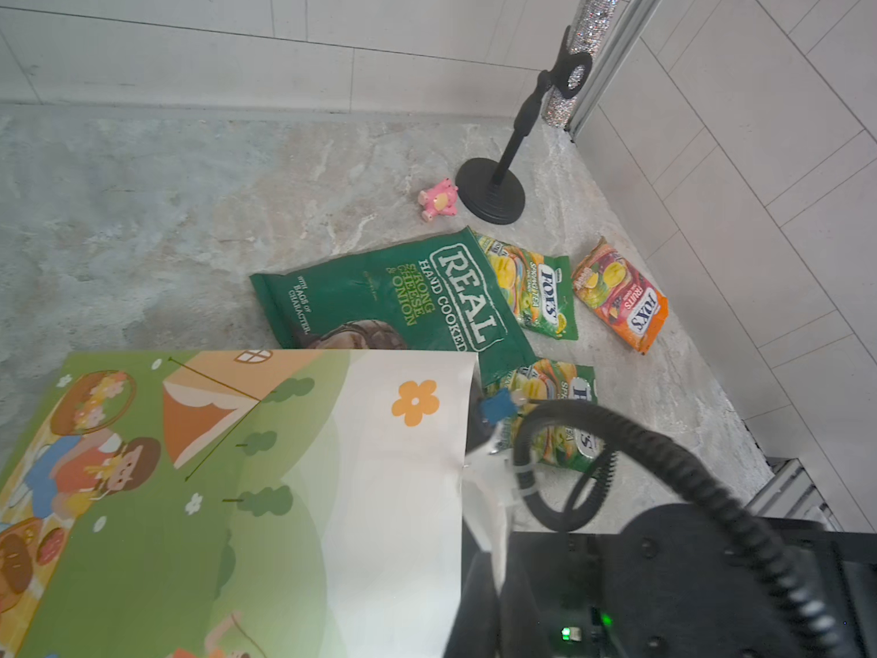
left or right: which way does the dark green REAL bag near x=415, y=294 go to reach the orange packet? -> Right.
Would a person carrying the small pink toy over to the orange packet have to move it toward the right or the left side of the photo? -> Right.
